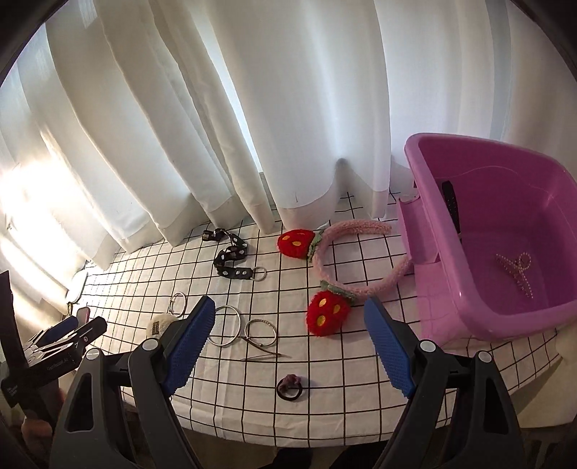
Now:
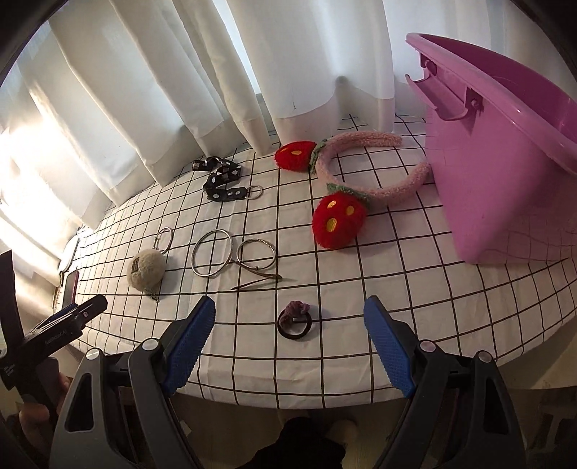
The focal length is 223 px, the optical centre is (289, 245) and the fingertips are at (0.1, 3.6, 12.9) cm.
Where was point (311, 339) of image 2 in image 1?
[301, 401]
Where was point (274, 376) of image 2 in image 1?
[274, 424]
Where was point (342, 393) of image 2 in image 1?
[322, 438]
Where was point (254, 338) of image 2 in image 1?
[258, 397]
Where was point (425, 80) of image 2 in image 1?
[413, 202]
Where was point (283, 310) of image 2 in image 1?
[281, 379]
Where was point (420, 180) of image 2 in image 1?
[401, 275]
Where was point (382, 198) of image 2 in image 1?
[365, 296]
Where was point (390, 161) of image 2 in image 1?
[378, 251]
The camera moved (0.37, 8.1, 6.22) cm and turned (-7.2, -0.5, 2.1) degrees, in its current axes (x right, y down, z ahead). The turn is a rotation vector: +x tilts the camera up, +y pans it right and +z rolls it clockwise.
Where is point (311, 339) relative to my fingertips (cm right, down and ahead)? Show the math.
In image 1: (301, 401)
Lens distortion: too large to triangulate
Depth ~ 20.2 cm
Right of the camera ~ 2.1 cm
Down from the camera ~ 9.1 cm
From the fingertips = (right, down, depth) - fingertips = (2.1, 9.1, 20.2) - (0.1, 3.6, 12.9) = (2.0, 5.5, 7.3) cm
Between the fingers? no
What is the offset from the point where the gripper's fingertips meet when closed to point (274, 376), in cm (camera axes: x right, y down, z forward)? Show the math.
In image 1: (274, 424)
Lens distortion: too large to triangulate
Depth ~ 19.1 cm
Right of the camera ~ -1.5 cm
Down from the camera ~ 12.8 cm
From the fingertips = (right, down, depth) - fingertips = (-1.5, 12.8, 19.1) - (0.1, 3.6, 12.9) = (-1.6, 9.2, 6.2) cm
Between the fingers? no
